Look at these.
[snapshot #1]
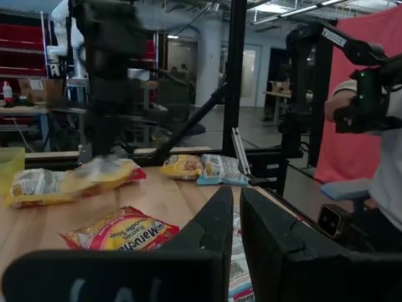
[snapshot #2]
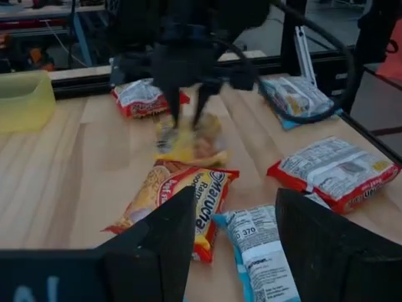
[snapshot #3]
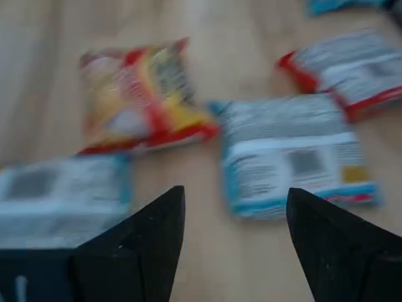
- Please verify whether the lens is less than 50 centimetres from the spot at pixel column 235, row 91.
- yes
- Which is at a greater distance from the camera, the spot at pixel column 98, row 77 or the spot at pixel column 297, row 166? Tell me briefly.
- The spot at pixel column 98, row 77 is further away.
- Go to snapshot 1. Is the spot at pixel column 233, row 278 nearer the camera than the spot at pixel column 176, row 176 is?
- yes
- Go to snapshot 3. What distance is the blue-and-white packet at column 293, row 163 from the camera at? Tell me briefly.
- 21.7 centimetres from the camera.
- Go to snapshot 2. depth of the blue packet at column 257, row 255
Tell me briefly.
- About 24.3 centimetres from the camera.
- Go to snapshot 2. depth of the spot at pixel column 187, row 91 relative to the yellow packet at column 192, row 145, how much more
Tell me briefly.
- 22.9 centimetres more distance.
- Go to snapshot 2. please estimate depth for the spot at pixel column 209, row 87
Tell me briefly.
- Looks like 35.3 centimetres.
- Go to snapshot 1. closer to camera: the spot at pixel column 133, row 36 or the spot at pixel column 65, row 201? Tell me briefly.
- I'd say the spot at pixel column 133, row 36.
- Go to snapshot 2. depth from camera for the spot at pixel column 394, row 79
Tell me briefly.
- I'd estimate 272.2 centimetres.
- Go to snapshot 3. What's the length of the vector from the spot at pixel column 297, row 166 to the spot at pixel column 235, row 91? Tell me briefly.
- 12.6 centimetres or so.
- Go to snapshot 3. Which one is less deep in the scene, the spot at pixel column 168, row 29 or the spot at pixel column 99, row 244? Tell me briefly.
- The spot at pixel column 99, row 244 is closer to the camera.
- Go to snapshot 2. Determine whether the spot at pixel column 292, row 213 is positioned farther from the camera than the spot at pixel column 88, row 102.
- no
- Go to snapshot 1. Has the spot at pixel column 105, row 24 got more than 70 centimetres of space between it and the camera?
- no
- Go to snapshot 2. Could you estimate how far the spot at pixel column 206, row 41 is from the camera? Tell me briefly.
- It's roughly 30.7 centimetres from the lens.
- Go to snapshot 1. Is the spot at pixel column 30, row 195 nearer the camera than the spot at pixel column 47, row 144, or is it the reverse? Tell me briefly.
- It looks like the spot at pixel column 30, row 195 is nearer.
